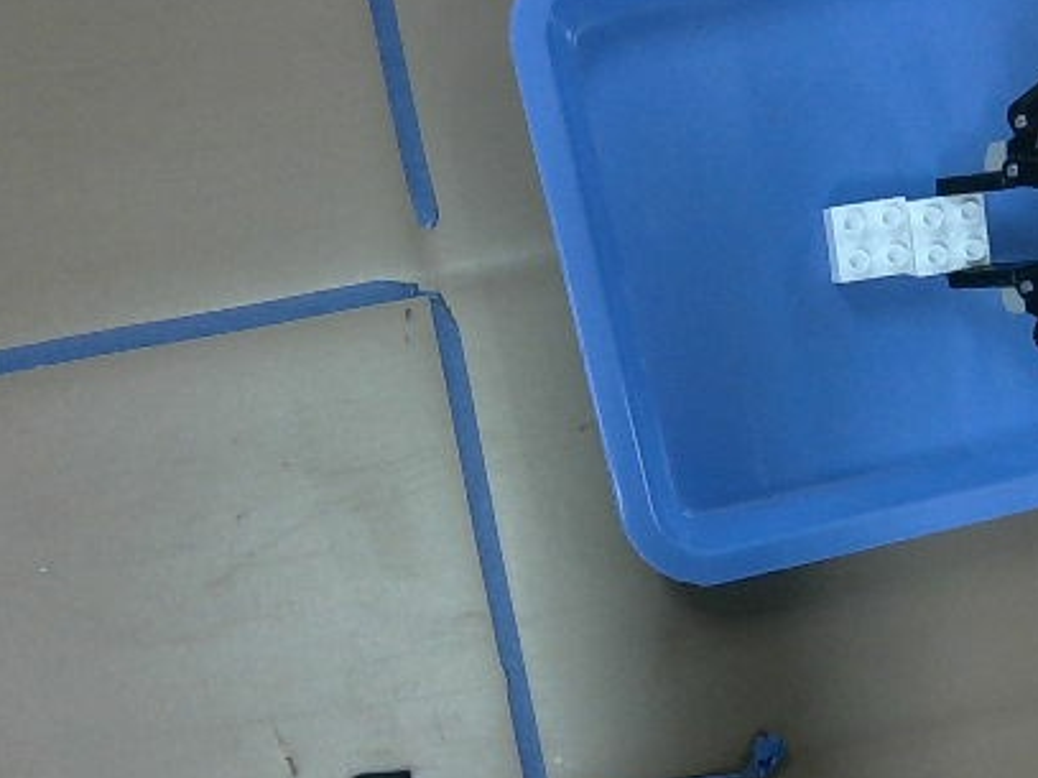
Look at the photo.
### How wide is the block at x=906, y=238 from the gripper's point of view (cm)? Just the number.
3.4

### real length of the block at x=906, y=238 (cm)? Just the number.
6.8

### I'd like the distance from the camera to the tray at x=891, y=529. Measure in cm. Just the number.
49.6

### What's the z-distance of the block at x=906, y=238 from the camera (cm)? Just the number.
49.7

